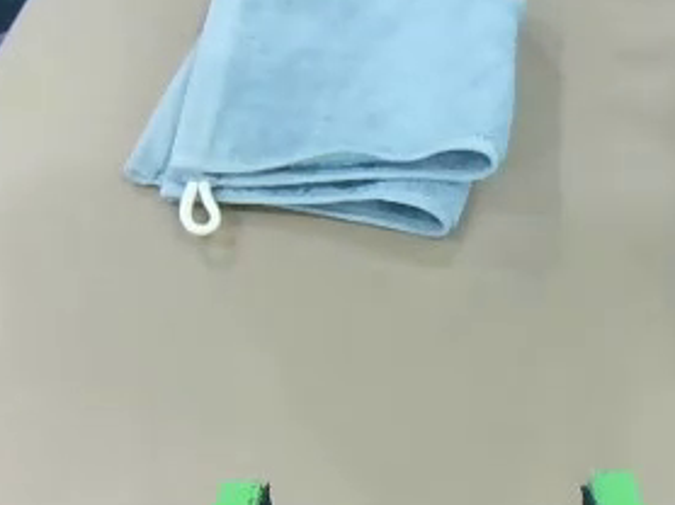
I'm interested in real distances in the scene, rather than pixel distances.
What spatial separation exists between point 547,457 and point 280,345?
13.1 cm

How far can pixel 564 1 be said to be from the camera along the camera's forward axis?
524mm

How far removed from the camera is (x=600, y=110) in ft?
1.54

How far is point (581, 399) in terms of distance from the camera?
1.245 ft

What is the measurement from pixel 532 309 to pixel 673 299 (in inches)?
2.77

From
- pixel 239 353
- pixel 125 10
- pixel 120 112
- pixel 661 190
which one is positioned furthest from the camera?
pixel 125 10

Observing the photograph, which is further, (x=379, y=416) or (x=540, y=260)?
(x=540, y=260)

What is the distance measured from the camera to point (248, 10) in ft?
1.74

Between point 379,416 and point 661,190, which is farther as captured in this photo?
point 661,190

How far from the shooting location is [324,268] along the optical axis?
42.7 centimetres

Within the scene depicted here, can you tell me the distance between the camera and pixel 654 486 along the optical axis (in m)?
0.35

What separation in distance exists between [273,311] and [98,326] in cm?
8.7

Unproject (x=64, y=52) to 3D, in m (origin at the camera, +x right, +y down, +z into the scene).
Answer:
(-0.174, -0.126, 0.532)

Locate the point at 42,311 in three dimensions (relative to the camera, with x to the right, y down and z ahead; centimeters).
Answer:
(-14.9, 2.9, 42.7)

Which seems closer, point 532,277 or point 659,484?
point 659,484

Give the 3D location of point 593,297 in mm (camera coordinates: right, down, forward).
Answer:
(122, 21, 407)

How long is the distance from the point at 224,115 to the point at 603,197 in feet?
0.69

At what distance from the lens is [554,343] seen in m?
0.40

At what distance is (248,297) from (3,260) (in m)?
0.14

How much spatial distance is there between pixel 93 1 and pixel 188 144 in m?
0.16

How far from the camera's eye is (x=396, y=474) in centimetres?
36.7

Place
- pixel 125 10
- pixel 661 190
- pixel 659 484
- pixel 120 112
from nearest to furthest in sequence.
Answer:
pixel 659 484, pixel 661 190, pixel 120 112, pixel 125 10

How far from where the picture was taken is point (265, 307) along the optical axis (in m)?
0.42
